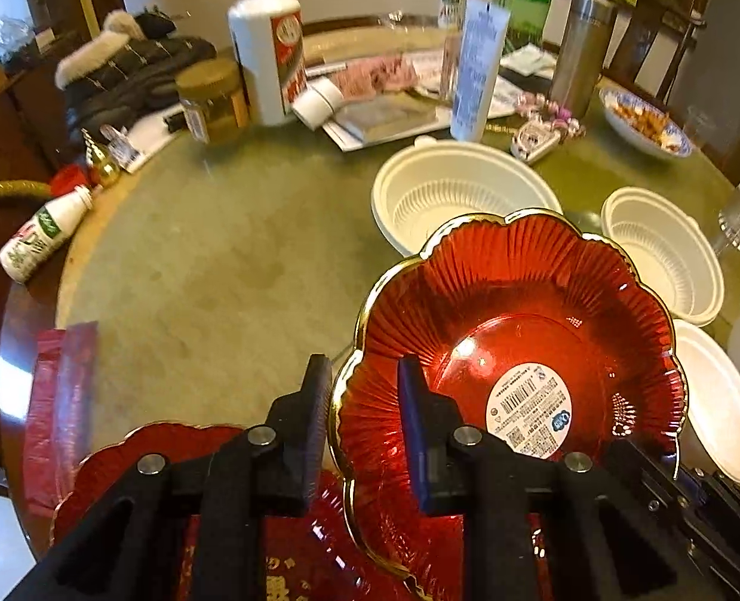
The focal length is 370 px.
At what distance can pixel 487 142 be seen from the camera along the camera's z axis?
1.219 feet

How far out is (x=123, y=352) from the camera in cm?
25.7

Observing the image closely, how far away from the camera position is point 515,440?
13.8 cm

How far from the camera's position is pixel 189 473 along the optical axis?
2.74 inches

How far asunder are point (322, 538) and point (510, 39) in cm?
76.0

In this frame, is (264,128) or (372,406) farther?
(264,128)

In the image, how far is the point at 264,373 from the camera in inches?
10.26

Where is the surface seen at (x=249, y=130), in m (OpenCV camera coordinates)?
(-0.139, -0.195, 0.379)

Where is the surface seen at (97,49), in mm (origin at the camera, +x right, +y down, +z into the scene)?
(-373, -331, 307)

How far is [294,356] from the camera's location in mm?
269

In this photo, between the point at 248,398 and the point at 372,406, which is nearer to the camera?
the point at 372,406

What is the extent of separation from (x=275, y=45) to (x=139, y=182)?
209 mm

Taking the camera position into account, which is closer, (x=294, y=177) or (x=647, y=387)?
(x=647, y=387)

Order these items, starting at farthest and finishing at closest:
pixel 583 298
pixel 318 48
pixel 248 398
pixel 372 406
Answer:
1. pixel 318 48
2. pixel 248 398
3. pixel 583 298
4. pixel 372 406

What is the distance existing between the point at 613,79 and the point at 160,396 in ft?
3.160

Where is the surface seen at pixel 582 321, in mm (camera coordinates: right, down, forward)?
(104, 12, 159)

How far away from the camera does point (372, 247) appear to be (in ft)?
1.043

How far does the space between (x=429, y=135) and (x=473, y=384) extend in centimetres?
31.5

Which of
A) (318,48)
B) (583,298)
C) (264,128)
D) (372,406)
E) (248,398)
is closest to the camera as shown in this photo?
(372,406)

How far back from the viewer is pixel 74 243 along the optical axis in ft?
1.064

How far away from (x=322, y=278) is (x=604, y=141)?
16.85 inches

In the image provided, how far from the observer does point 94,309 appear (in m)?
0.266

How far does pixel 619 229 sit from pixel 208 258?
386mm
